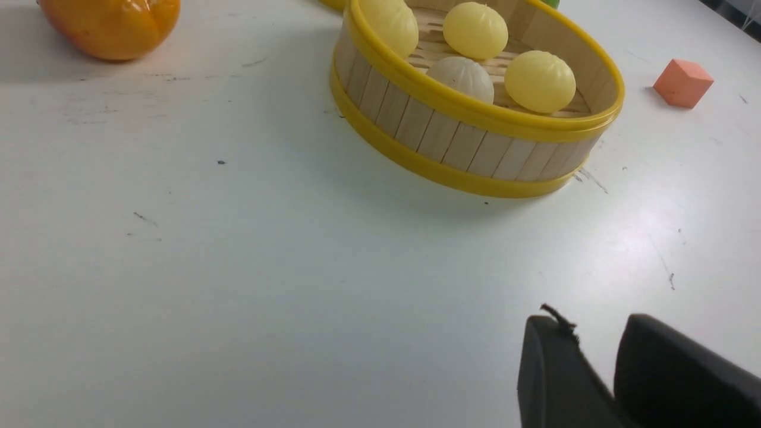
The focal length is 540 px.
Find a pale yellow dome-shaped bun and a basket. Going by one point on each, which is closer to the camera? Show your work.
Pale yellow dome-shaped bun: at (540, 81), depth: about 40.7 cm
Basket: at (497, 150), depth: about 35.4 cm
Compare the depths: 35.4 < 40.7
Answer: basket
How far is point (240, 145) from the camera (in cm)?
34.5
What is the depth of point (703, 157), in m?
0.515
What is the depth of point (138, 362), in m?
0.234
